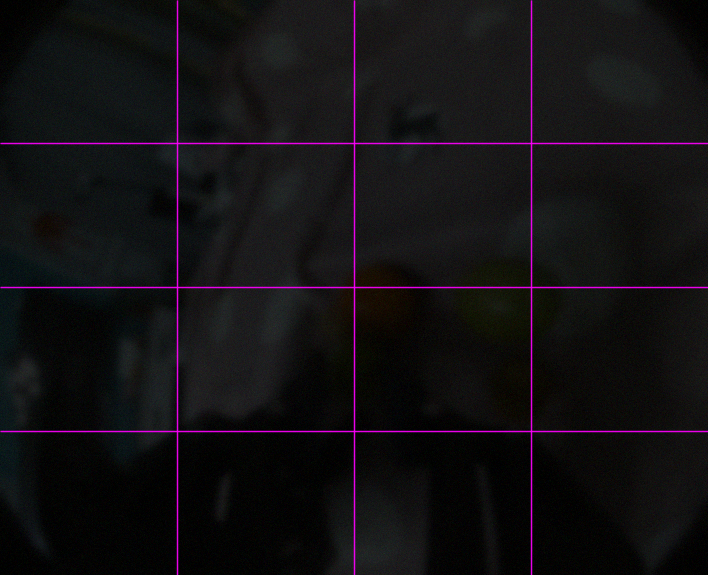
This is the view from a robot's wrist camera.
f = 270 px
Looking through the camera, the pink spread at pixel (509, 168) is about 13.2 cm away.
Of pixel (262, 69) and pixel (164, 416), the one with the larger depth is pixel (164, 416).
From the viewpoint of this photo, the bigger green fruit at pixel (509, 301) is 9.4 cm away.
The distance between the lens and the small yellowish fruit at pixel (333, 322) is 16.8 cm.
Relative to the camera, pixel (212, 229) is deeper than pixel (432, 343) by 149.1 cm.
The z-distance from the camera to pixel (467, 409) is 11.7 cm.
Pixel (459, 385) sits 12.4 cm from the camera.
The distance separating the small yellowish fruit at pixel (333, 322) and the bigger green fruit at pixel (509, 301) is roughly 10.5 cm.
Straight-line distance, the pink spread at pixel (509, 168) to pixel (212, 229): 187.0 cm.
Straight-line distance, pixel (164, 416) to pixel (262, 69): 202.9 cm.
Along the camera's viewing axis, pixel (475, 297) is 10.6 cm out.
